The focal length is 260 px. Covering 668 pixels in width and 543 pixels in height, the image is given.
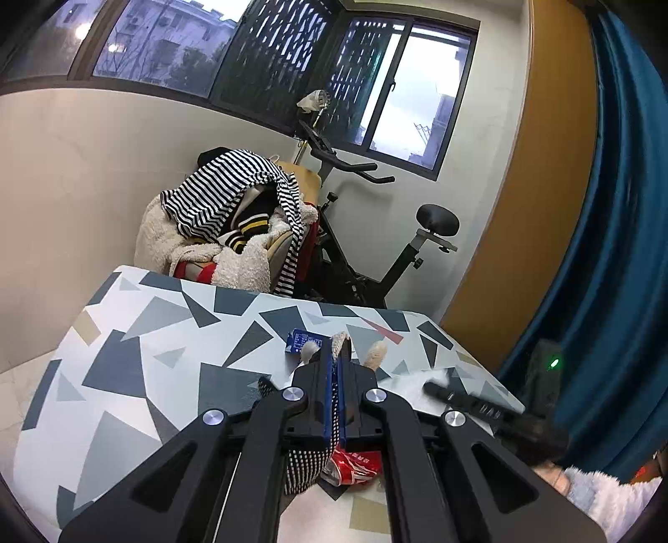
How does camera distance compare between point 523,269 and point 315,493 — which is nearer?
point 315,493

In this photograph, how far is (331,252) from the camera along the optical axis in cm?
128.4

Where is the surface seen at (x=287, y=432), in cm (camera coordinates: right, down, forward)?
(-1.4, 4.7, 6.7)

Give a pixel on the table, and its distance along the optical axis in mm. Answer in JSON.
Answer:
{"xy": [145, 355], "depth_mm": 319}

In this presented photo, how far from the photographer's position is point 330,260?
131.0 cm

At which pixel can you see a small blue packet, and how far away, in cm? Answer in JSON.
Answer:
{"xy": [302, 340], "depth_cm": 42.7}

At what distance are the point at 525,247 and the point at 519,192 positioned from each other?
6.81 inches

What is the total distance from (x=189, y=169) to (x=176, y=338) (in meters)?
0.872

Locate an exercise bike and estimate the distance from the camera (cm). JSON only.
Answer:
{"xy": [398, 271], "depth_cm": 115.8}

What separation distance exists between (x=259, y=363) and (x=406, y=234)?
3.799ft

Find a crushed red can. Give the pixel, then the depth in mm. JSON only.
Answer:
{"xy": [355, 466], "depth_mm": 234}

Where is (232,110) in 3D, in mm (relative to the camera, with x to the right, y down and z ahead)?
(-521, -869, 1062)

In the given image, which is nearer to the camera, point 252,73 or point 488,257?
point 488,257

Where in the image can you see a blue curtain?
(618, 251)

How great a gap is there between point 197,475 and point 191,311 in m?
0.495

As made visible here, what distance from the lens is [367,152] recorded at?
1500mm

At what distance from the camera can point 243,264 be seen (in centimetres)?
72.8

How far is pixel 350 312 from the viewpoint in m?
0.691

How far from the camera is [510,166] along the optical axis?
608mm

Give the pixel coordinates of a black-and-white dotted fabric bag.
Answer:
(302,468)

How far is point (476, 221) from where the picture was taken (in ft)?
3.890

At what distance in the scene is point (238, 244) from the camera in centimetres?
78.7
